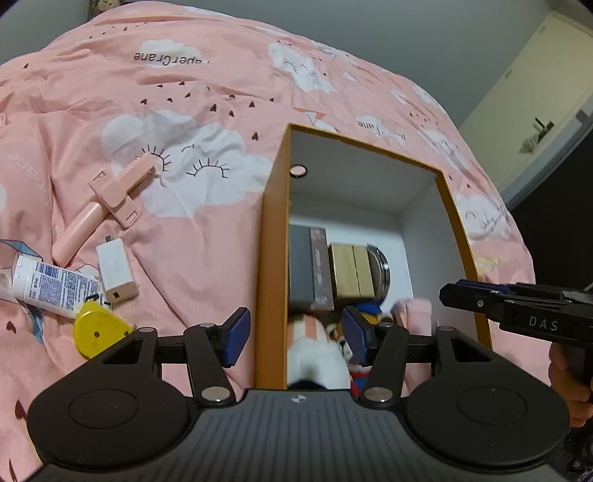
What depth does the camera see the spot at column 370, row 21 at?
1425 mm
So is the spot at column 423, row 124 further from the camera than 550 mm, would you say? (yes/no)
yes
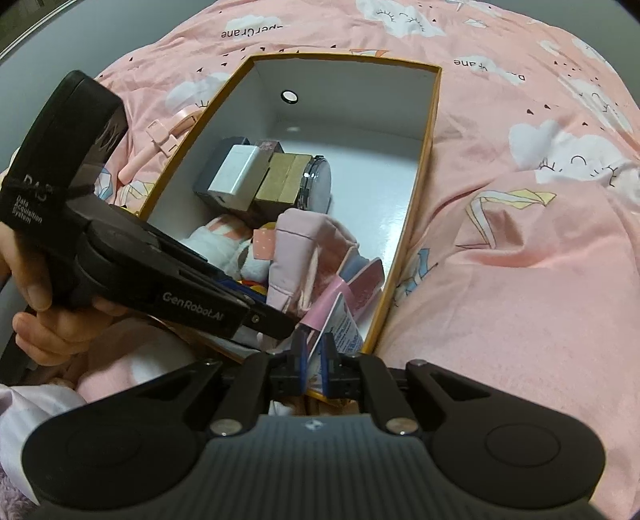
What depth does the camera see the spot at column 241, row 391 at?
71 mm
So is the spot at column 233, row 104 further from the camera than 630 mm, would you say? (yes/no)
no
